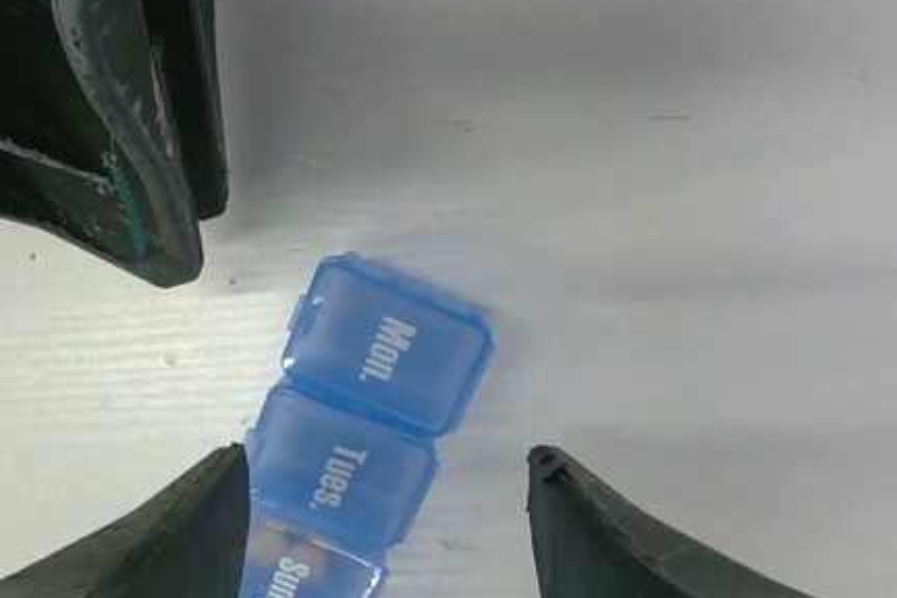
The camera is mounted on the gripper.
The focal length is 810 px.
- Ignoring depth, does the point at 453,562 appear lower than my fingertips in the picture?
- yes
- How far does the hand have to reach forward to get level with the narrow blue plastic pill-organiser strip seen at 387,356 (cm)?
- 2.6 centimeters
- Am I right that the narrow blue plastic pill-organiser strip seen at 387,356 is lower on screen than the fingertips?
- no
